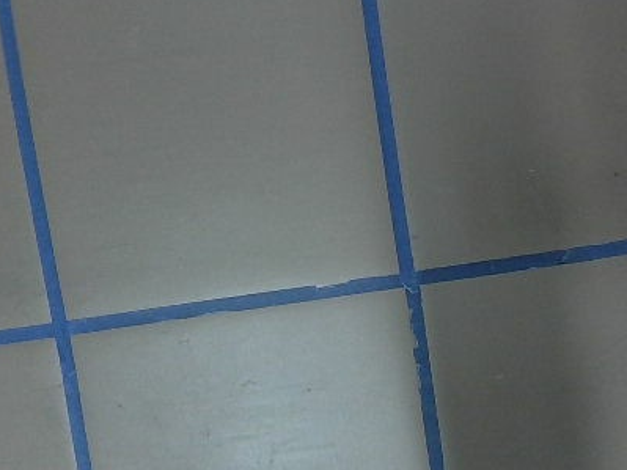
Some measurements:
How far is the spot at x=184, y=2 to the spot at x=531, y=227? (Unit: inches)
10.7 inches

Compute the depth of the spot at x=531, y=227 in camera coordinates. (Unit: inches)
18.6 inches

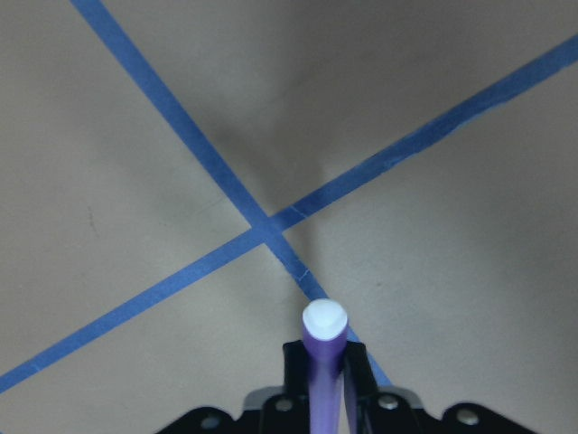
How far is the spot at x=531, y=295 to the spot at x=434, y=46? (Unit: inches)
5.5 inches

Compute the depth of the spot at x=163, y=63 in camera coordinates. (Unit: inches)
6.9 inches

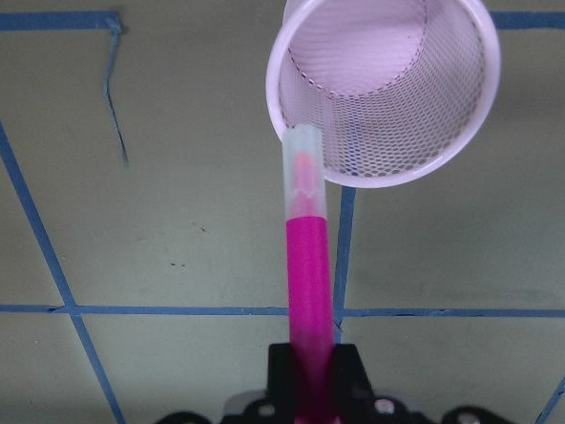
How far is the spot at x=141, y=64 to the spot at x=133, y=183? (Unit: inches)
3.5 inches

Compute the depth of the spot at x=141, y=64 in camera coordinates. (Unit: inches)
10.5 inches

